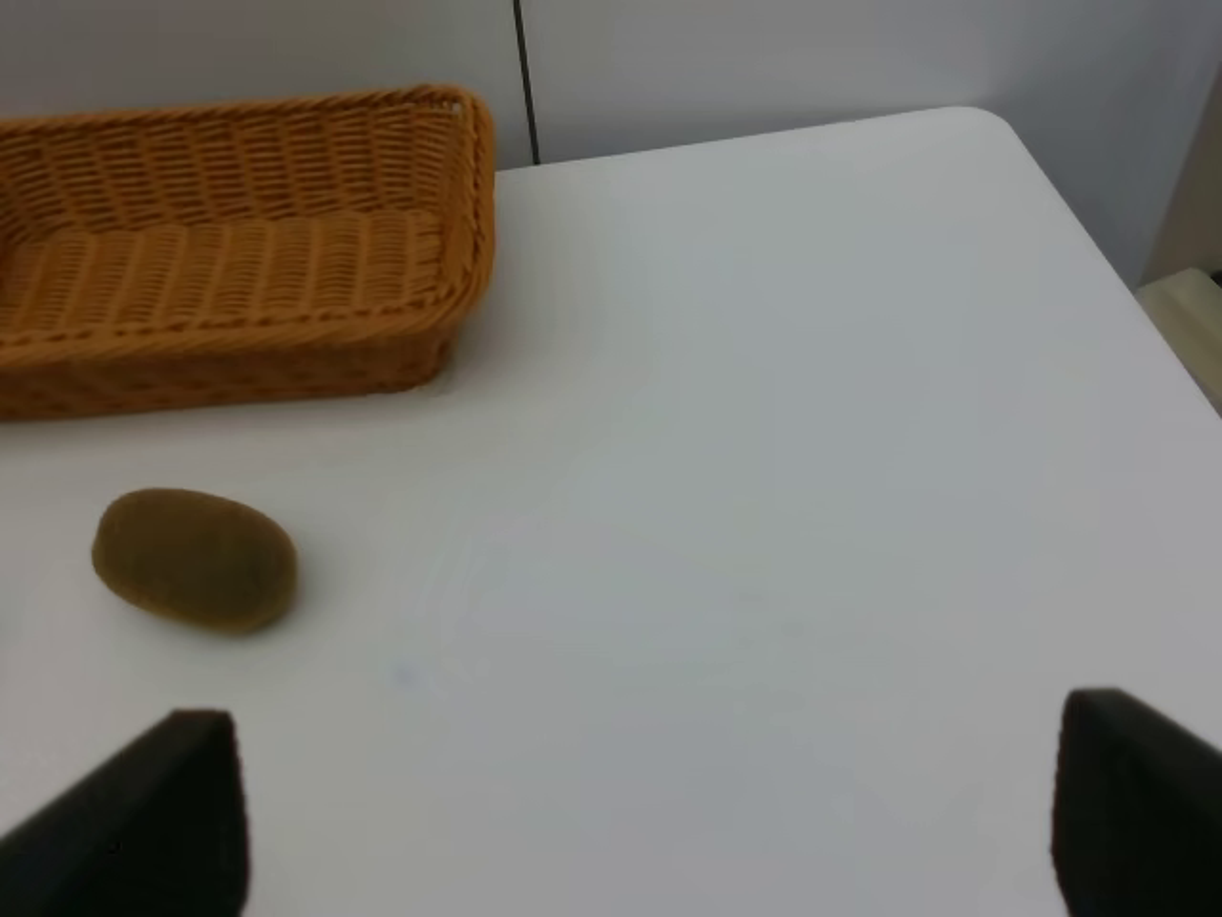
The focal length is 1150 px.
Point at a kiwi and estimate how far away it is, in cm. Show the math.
Location: (193, 558)
Edges: (95, 531), (296, 586)
Span in the image = √((296 - 95)² + (586 - 531)²) = 208 px
Real span ≈ 7.6 cm
Distance = focal length · real span / span in the image = 1150 · 7.6 / 208 = 42.0 cm
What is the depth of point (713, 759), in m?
0.405
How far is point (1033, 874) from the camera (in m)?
0.369
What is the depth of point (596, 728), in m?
0.417
